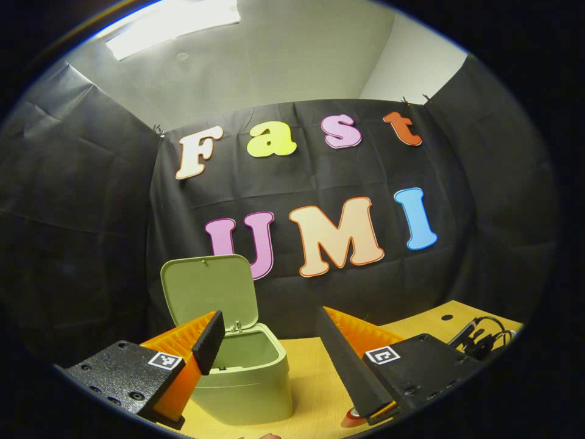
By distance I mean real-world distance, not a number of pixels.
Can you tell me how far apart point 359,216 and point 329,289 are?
1.090 feet

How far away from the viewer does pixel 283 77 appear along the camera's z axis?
151.0 cm

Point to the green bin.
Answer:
[244, 381]

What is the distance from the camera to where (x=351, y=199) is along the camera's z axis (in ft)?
2.392

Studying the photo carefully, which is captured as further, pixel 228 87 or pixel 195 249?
pixel 228 87

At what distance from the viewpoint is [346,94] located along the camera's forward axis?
1.775 m

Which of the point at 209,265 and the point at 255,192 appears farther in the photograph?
the point at 255,192

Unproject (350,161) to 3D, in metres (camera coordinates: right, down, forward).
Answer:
(0.251, -0.276, 0.764)

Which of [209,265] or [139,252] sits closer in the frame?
[209,265]

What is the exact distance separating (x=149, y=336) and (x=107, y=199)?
740 millimetres

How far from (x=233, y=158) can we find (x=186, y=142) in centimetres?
33.3

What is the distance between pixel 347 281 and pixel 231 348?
48.6 centimetres

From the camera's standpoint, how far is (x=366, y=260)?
68.2 cm

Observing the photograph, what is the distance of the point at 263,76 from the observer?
1465 mm

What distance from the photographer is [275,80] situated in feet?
5.045

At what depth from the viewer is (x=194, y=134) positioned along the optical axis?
0.866 m

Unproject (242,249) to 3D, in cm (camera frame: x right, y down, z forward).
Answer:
(-19.1, 13.4, 72.9)

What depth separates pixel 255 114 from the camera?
865 millimetres
